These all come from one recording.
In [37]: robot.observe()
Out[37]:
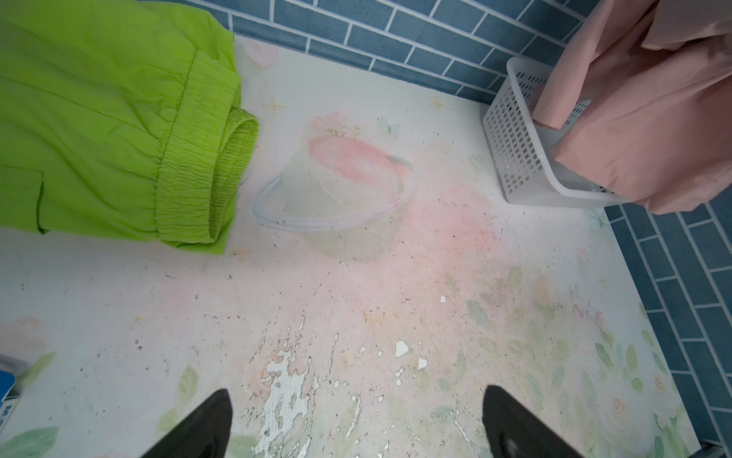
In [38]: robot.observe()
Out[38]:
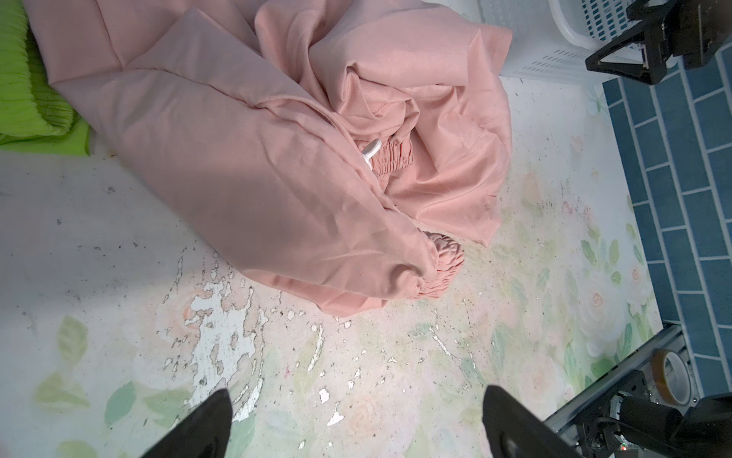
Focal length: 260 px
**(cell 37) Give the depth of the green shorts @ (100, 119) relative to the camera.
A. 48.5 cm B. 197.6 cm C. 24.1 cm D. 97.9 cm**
C

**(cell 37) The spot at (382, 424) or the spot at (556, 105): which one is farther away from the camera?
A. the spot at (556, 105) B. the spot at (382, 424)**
A

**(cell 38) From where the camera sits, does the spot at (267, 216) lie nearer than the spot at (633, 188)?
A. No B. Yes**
B

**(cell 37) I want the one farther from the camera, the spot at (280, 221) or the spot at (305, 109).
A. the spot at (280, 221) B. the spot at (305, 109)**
B

